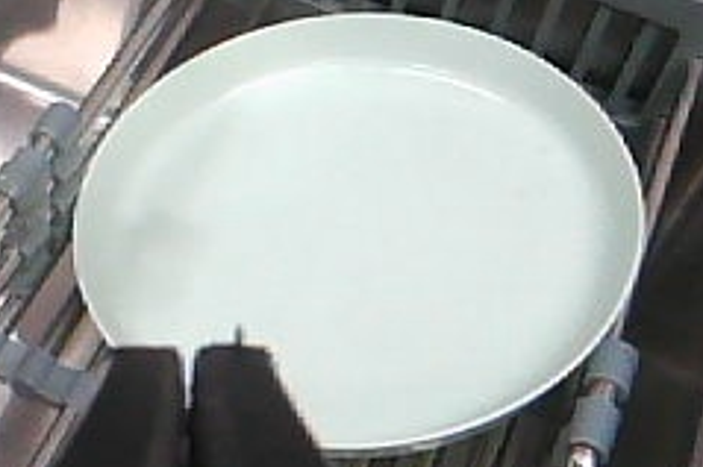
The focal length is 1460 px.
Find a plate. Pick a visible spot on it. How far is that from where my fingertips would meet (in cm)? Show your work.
Where the fingertips would meet: at (196, 453), depth: about 12.0 cm
Plate: at (375, 195), depth: about 49.4 cm
Ahead = object depth - fingertip depth = 49.4 - 12.0 = 37.4 cm
Right of the fingertips: about 6.1 cm
Down from the fingertips: about 0.6 cm
Total distance = sqrt(ahead^2 + right^2 + down^2) = sqrt(37.4^2 + 6.1^2 + 0.6^2) = 37.9 cm
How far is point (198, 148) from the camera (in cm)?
51.4
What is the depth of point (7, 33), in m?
0.684
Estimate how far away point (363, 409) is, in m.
0.432
